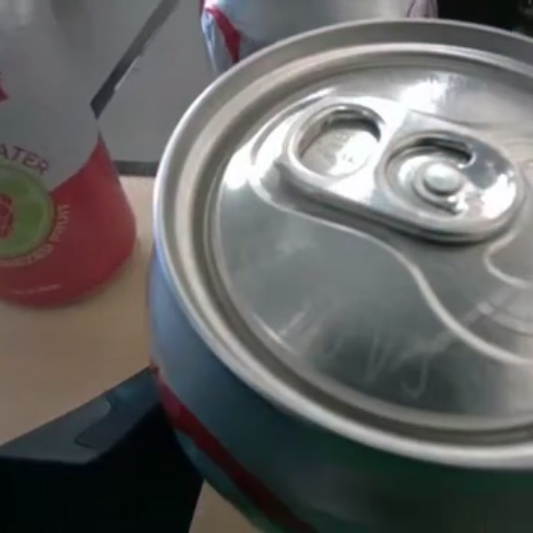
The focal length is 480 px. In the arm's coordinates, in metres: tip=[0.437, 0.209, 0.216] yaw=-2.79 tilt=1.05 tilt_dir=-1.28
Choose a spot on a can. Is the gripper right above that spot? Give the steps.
Can: at (449, 287)
Spot straight below the gripper: (371, 354)
Error right in the image ≈ 0.001 m
Error up in the image ≈ -0.018 m (measured in the arm's xy plane; from this camera angle, the point appears above the landing spot)
Image right, in the arm's axes = (cos(yaw), sin(yaw)) = (cos(-2.79), sin(-2.79)) = (-0.939, -0.344)
Image up, in the arm's axes = (-sin(yaw), cos(yaw)) = (0.344, -0.939)
Move = error right × image right + error up × image up = 0.001 × (-0.939, -0.344) + (-0.018) × (0.344, -0.939) = (-0.007, 0.017) m
Goal = tip + move = (0.437, 0.209) + (-0.007, 0.017) = (0.430, 0.226) m
Distance to move = √((-0.007)² + 0.017²) = 0.018 m
Lined up (within 0.02 m)? 0.018 < 0.02, so yes
